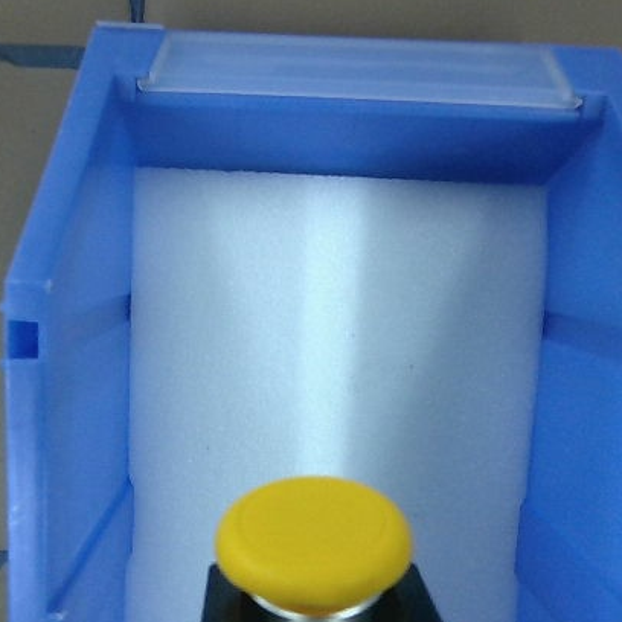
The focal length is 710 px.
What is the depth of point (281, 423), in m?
0.31
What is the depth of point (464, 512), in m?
0.31
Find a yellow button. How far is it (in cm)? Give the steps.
Pixel: (310, 543)
Endpoints: (217, 545), (410, 545)
Apparent size = 410 − 217 = 193 px
Actual size ≈ 3.9 cm
Distance = focal length × actual size ÷ apparent size = 710 × 3.9 ÷ 193 = 14.3 cm
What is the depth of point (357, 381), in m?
0.30
